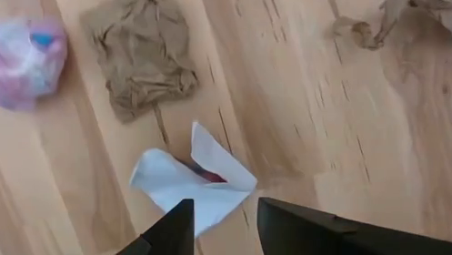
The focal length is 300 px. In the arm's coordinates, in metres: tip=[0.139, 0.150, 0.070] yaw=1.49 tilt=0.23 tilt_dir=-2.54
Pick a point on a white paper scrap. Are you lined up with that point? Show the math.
White paper scrap: at (192, 178)
Spot straight below the gripper: (233, 165)
Gap right in the picture: about -0.025 m
Gap up in the picture: about -0.008 m
Picture right, in the arm's axes = (cos(yaw), sin(yaw)) = (cos(1.49), sin(1.49)) = (0.081, 0.997)
Picture up, in the arm's axes = (-sin(yaw), cos(yaw)) = (-0.997, 0.081)
Move = gap right * picture right + gap up * picture up = -0.025 * (0.081, 0.997) + (-0.008) * (-0.997, 0.081) = (0.006, -0.026) m
Target = tip + move = (0.139, 0.150) + (0.006, -0.026) = (0.145, 0.124) m
Length of the move = sqrt(0.006^2 + (-0.026)^2) = 0.027 m
Lined up (within 0.02 m)? 0.027 >= 0.02, so no
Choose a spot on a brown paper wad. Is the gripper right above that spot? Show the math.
Brown paper wad: at (140, 48)
Spot straight below the gripper: (233, 165)
Gap right in the picture: about -0.057 m
Gap up in the picture: about 0.072 m
Picture right, in the arm's axes = (cos(yaw), sin(yaw)) = (cos(1.49), sin(1.49)) = (0.081, 0.997)
Picture up, in the arm's axes = (-sin(yaw), cos(yaw)) = (-0.997, 0.081)
Move = gap right * picture right + gap up * picture up = -0.057 * (0.081, 0.997) + 0.072 * (-0.997, 0.081) = (-0.076, -0.051) m
Target = tip + move = (0.139, 0.150) + (-0.076, -0.051) = (0.063, 0.099) m
Length of the move = sqrt((-0.076)^2 + (-0.051)^2) = 0.092 m
Lined up (within 0.02 m)? 0.092 >= 0.02, so no
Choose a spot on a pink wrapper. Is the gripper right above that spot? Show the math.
Pink wrapper: at (16, 47)
Spot straight below the gripper: (233, 165)
Gap right in the picture: about -0.125 m
Gap up in the picture: about 0.071 m
Picture right, in the arm's axes = (cos(yaw), sin(yaw)) = (cos(1.49), sin(1.49)) = (0.081, 0.997)
Picture up, in the arm's axes = (-sin(yaw), cos(yaw)) = (-0.997, 0.081)
Move = gap right * picture right + gap up * picture up = -0.125 * (0.081, 0.997) + 0.071 * (-0.997, 0.081) = (-0.081, -0.119) m
Target = tip + move = (0.139, 0.150) + (-0.081, -0.119) = (0.058, 0.031) m
Length of the move = sqrt((-0.081)^2 + (-0.119)^2) = 0.144 m
Lined up (within 0.02 m)? 0.144 >= 0.02, so no
